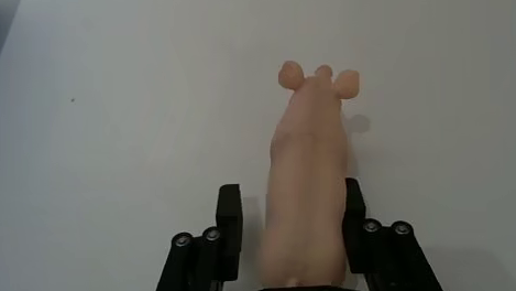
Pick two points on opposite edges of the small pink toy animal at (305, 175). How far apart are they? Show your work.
True span ≈ 2.7 cm
Edges: (269, 173), (344, 179)
Apparent span = sqrt((344 - 269)^2 + (179 - 173)^2) = 75 px
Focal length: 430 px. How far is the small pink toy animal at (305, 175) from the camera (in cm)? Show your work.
Distance = focal length * true span / apparent span = 430 * 2.7 / 75 = 15.5 cm
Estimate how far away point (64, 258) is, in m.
0.18
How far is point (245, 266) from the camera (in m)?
0.18
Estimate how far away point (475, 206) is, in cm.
18.3
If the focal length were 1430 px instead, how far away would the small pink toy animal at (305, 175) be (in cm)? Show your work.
Distance = focal length * true span / apparent span = 1430 * 2.7 / 75 = 51.5 cm
